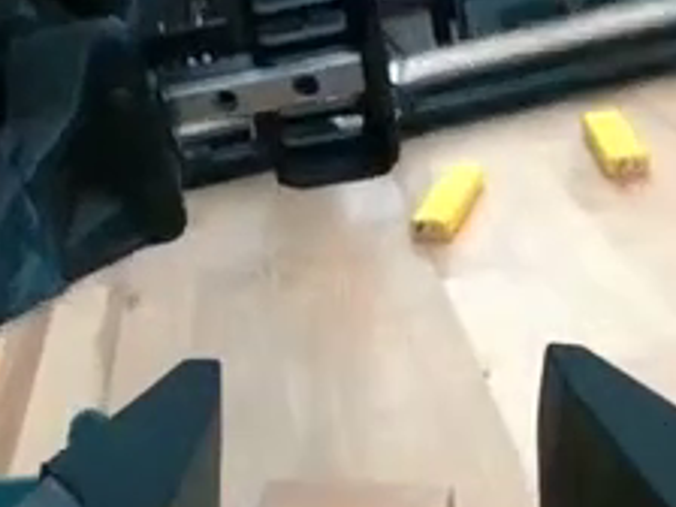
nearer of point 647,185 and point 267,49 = Point 267,49
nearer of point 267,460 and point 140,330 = Point 267,460
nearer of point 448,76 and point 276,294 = Point 276,294
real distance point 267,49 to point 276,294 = 341 mm
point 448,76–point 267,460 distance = 429 mm
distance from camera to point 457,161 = 686 mm
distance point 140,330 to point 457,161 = 256 mm
